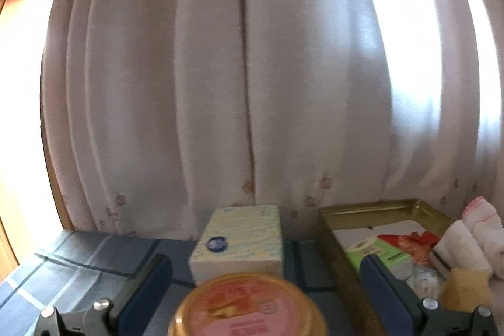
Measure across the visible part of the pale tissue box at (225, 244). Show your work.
Physical size ≈ 9.3 cm
Edges: (195, 247), (282, 239)
Size in pixels = sqrt((282 - 195)^2 + (247 - 239)^2) = 87 px
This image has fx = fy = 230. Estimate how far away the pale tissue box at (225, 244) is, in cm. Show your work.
Distance = focal length * physical size / size in pixels = 230 * 9.3 / 87 = 24.6 cm
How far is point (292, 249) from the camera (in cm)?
30.6
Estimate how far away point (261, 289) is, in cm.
16.6
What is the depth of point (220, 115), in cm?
26.3
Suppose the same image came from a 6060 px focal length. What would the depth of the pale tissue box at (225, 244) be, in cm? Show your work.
Distance = focal length * physical size / size in pixels = 6060 * 9.3 / 87 = 647.8 cm
